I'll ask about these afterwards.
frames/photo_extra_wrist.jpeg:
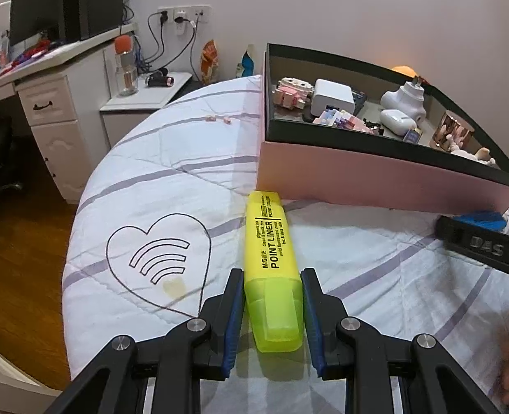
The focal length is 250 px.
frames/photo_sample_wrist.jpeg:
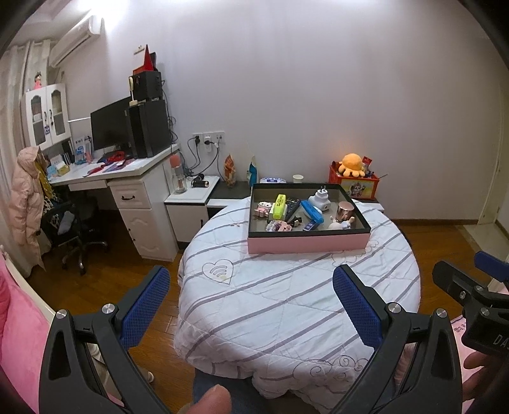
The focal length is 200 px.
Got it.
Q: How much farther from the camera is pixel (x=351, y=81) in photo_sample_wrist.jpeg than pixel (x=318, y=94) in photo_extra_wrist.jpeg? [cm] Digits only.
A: 79.8
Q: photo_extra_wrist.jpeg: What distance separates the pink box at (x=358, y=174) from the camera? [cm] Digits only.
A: 15.9
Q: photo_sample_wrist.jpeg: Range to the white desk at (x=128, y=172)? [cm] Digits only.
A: 96.6
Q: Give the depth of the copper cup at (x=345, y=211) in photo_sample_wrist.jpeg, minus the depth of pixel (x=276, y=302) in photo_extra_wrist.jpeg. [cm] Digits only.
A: 36.5
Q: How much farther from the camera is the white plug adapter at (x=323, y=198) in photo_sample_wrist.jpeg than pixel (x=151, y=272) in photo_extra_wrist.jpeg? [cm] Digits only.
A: 40.3
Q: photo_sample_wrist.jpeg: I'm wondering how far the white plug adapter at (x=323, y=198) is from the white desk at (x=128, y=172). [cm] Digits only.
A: 103.3
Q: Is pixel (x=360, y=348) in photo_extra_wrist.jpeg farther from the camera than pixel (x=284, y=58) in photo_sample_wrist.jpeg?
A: No
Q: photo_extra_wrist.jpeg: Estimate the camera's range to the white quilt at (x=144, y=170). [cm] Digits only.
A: 18.3
